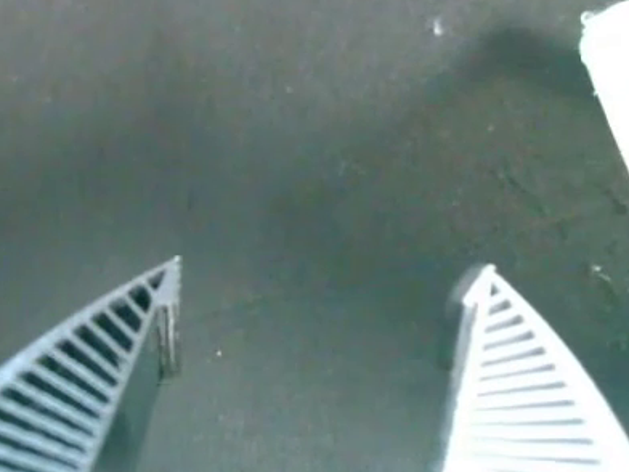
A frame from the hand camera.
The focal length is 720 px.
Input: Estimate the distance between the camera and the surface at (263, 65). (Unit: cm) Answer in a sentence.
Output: Along the camera's viewing axis, the surface at (263, 65) is 31.9 centimeters out.
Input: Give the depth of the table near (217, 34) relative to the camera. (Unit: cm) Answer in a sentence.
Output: The z-distance from the camera to the table near (217, 34) is 32.8 centimeters.
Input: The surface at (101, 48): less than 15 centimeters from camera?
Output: no
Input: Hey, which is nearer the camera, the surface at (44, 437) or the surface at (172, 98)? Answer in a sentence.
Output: Between the surface at (44, 437) and the surface at (172, 98), the one that comes first in depth is the surface at (44, 437).
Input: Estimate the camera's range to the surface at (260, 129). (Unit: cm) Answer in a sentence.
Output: From the lens, the surface at (260, 129) is about 31.6 centimeters away.
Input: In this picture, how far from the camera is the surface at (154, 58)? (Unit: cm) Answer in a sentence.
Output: From the viewpoint of this photo, the surface at (154, 58) is 33.7 centimeters away.
